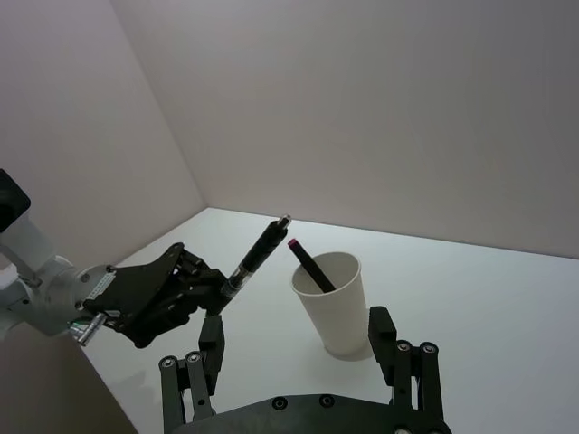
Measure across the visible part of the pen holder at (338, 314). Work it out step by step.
True size ≈ 13.1 cm
Edges: (323, 254), (338, 355)
Size in pixels = √((338 − 323)² + (355 − 254)²) = 102 px
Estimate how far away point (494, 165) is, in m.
0.48
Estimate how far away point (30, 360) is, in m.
0.84
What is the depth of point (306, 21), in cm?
55.4
